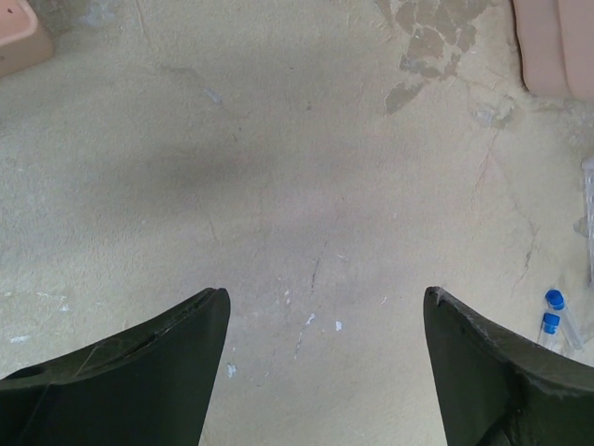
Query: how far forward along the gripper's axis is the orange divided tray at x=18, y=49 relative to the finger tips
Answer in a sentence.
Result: Ignoring sideways offset, the orange divided tray at x=18, y=49 is ahead of the fingertips along the gripper's pointing direction by 2.3 inches.
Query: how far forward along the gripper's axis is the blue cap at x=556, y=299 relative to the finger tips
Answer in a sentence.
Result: Ignoring sideways offset, the blue cap at x=556, y=299 is ahead of the fingertips along the gripper's pointing direction by 4.6 inches.
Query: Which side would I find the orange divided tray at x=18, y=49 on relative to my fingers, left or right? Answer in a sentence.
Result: Relative to the end effector, the orange divided tray at x=18, y=49 falls on the left.
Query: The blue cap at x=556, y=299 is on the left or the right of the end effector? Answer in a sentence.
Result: To reach the blue cap at x=556, y=299, the hand has to go right.
